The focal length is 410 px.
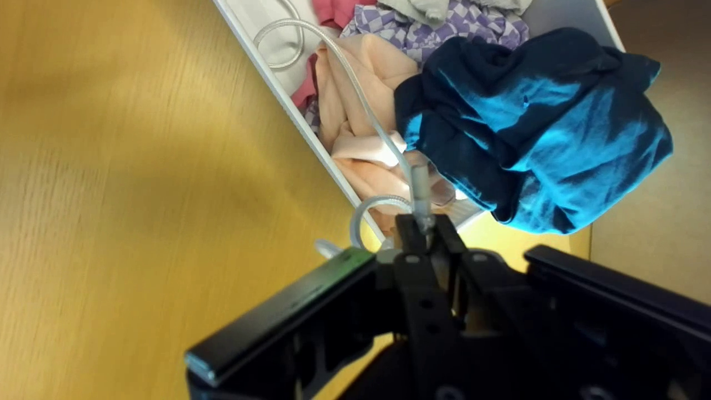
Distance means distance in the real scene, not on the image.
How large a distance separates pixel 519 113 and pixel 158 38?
39.1 cm

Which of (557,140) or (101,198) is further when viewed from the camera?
(101,198)

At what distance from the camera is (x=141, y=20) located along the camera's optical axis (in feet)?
1.467

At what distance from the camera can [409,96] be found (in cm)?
34.3

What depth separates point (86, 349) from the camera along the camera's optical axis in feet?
1.581

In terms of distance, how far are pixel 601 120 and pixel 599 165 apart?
0.034 m

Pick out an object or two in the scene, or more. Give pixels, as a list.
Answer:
- string (362,94)

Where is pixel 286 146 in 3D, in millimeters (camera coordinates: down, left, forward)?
(-67, 86, 494)

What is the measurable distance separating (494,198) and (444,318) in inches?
9.61

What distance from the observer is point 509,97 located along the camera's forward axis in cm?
28.4

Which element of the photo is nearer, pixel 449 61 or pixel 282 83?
pixel 449 61

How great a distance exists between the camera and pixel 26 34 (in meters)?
0.428

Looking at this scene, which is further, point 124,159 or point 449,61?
point 124,159

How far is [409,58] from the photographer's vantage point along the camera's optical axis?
37.1cm

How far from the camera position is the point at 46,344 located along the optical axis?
0.473 m

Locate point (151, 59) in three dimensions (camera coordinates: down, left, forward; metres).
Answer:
(-0.158, 0.229, 0.454)

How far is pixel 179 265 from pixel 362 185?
280 mm

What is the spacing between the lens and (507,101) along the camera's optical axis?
0.934 ft
